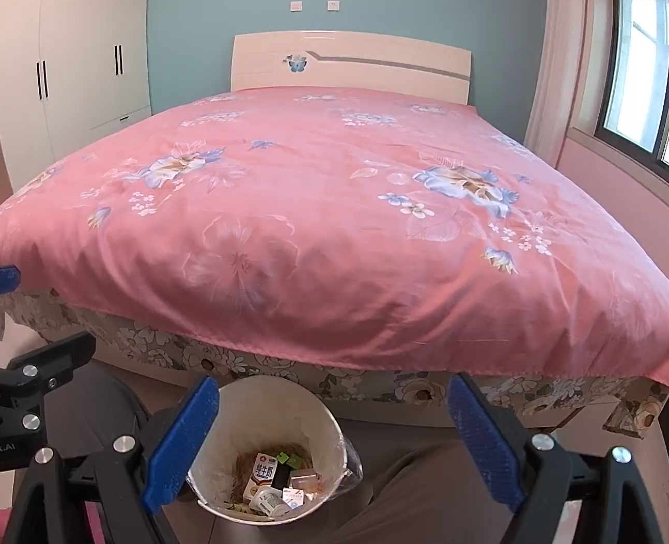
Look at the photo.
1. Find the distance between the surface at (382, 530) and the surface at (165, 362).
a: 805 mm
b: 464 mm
b
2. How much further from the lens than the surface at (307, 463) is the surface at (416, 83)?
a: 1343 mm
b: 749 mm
a
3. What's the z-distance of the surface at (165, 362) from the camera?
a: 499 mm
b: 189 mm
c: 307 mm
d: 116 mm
a
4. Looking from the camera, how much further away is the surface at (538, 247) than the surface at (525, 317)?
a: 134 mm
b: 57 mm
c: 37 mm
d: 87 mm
b
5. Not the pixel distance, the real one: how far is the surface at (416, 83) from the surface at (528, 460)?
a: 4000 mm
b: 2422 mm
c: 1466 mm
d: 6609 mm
b
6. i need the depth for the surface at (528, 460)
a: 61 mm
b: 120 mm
a
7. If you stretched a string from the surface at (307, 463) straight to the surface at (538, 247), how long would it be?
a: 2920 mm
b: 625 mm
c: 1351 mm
b
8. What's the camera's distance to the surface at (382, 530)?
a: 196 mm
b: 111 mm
a
